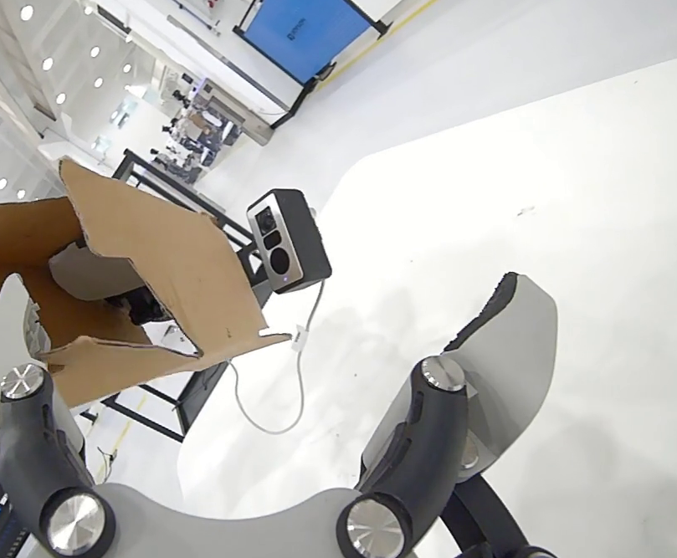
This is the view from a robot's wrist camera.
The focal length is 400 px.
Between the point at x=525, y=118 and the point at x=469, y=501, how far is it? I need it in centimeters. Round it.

42 cm

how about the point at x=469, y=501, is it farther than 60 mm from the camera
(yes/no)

yes

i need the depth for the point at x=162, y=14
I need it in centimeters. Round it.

307 cm

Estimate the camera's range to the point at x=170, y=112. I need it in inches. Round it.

192 in

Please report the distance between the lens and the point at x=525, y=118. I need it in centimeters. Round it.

43 cm

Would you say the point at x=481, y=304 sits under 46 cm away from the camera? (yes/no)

yes

